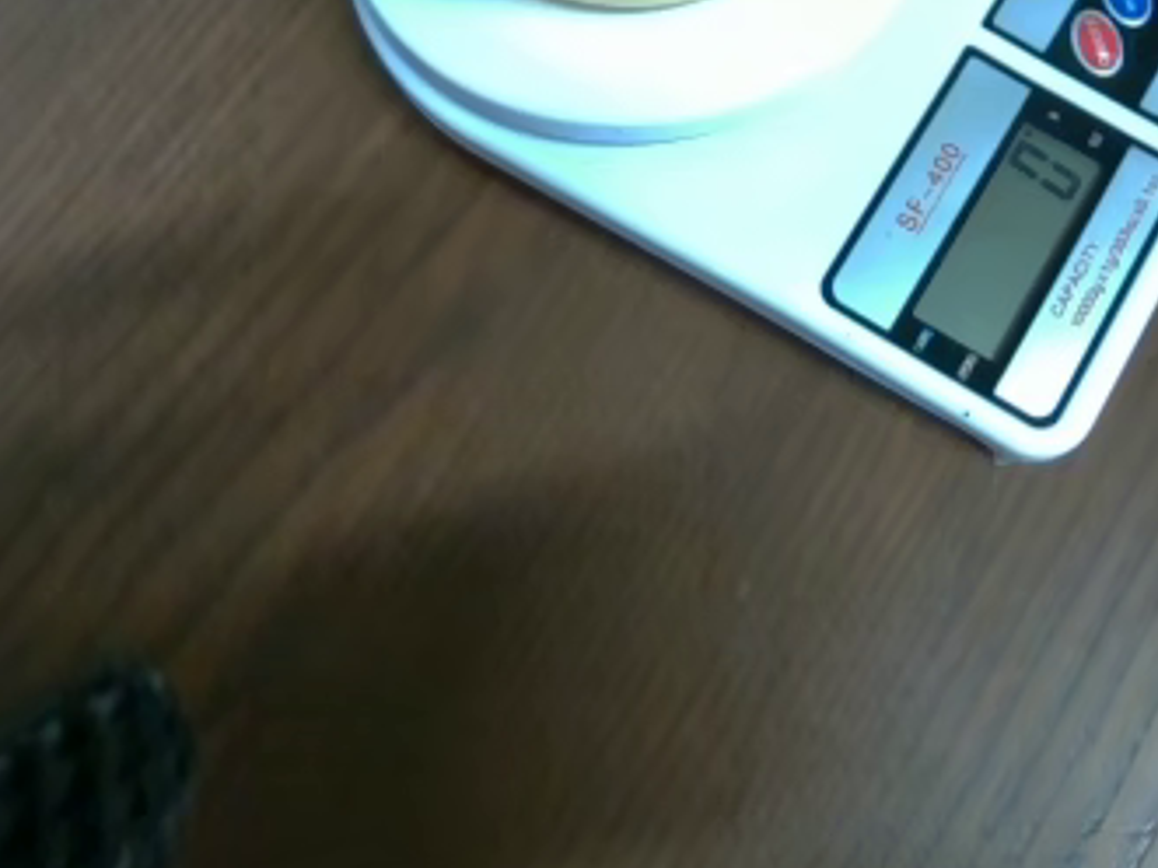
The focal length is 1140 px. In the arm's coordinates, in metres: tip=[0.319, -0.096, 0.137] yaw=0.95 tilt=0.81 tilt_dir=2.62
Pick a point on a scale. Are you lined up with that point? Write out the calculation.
Scale: at (914, 138)
Spot straight below the gripper: (795, 737)
Error right in the picture: about 0.029 m
Error up in the picture: about 0.121 m
Picture right, in the arm's axes = (cos(yaw), sin(yaw)) = (cos(0.95), sin(0.95)) = (0.582, 0.813)
Picture up, in the arm's axes = (-sin(yaw), cos(yaw)) = (-0.813, 0.582)
Move = error right * picture right + error up * picture up = 0.029 * (0.582, 0.813) + 0.121 * (-0.813, 0.582) = (-0.081, 0.094) m
Target = tip + move = (0.319, -0.096) + (-0.081, 0.094) = (0.238, -0.002) m
Length of the move = sqrt((-0.081)^2 + 0.094^2) = 0.124 m
Lined up (within 0.02 m)? 0.124 >= 0.02, so no
